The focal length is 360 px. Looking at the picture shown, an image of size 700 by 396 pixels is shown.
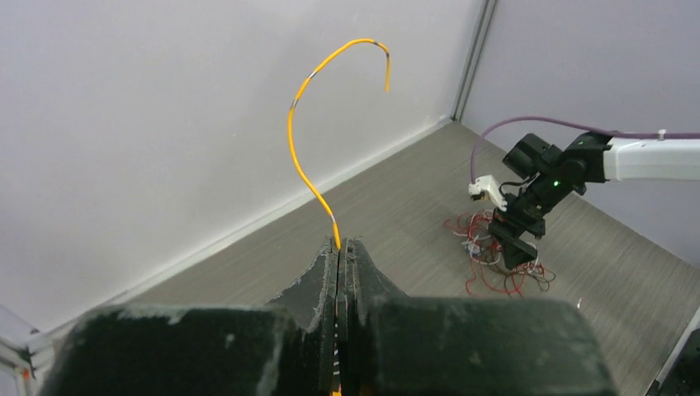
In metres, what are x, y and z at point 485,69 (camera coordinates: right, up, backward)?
(0.381, 0.362, -0.996)

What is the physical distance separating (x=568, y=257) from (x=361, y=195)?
48.3 cm

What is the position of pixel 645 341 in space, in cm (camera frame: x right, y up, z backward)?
(54.7, -26.4, -65.4)

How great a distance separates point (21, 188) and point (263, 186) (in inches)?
15.68

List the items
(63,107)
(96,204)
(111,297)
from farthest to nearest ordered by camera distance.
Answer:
(111,297)
(96,204)
(63,107)

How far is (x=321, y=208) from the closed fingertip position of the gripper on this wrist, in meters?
0.709

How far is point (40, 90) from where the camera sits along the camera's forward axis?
17.39 inches

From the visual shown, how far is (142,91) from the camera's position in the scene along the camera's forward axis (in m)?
0.514

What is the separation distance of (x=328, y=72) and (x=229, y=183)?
29.9cm

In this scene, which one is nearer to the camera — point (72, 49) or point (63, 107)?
point (72, 49)

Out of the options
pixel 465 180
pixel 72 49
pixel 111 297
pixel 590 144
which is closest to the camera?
pixel 72 49

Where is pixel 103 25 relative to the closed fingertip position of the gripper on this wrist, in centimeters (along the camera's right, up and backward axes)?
(-30.4, 23.5, -29.1)

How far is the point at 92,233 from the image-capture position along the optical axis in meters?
0.595

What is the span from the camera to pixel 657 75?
709 millimetres

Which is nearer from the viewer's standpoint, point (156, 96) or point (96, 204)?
point (156, 96)

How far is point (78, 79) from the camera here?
0.459 metres

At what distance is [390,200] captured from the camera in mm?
880

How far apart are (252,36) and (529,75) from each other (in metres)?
0.706

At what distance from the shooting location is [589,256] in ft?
2.564

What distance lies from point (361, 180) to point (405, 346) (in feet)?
2.933

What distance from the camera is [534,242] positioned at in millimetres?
803

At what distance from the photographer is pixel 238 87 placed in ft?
1.993

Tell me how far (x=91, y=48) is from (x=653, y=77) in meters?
0.980

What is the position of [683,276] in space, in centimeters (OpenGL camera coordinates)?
(70.8, -16.6, -75.1)

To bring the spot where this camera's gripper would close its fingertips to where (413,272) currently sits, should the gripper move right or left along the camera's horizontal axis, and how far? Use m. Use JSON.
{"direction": "right", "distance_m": 0.135}

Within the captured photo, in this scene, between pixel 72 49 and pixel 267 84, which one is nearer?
pixel 72 49

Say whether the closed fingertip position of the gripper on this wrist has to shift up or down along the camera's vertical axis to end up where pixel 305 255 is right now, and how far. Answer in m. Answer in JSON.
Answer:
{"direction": "down", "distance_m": 0.103}
